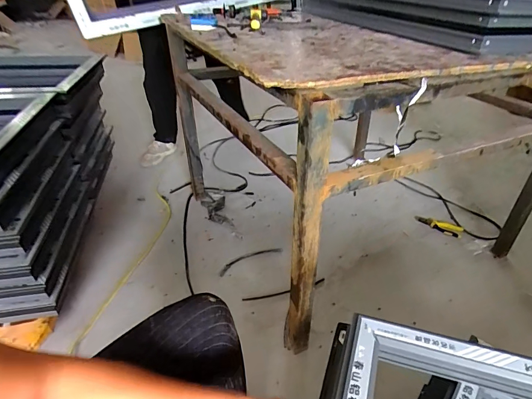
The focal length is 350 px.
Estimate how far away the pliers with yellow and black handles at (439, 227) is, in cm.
158.5
